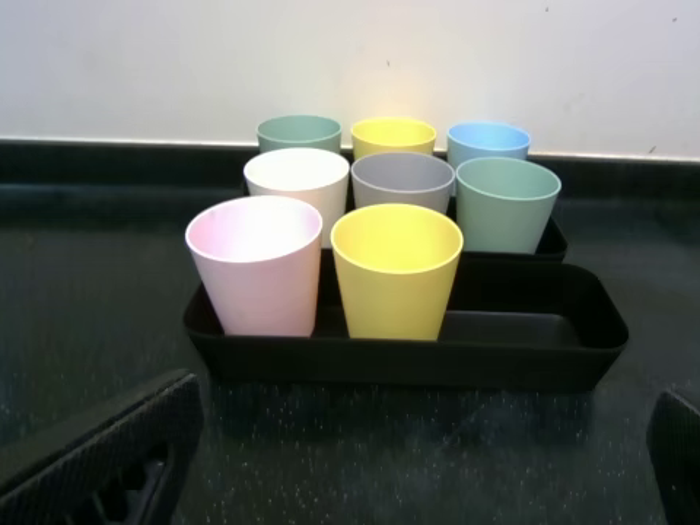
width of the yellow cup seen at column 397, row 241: 6 centimetres.
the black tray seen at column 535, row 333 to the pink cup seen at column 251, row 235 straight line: 21 centimetres.
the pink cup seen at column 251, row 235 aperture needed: 7 centimetres.
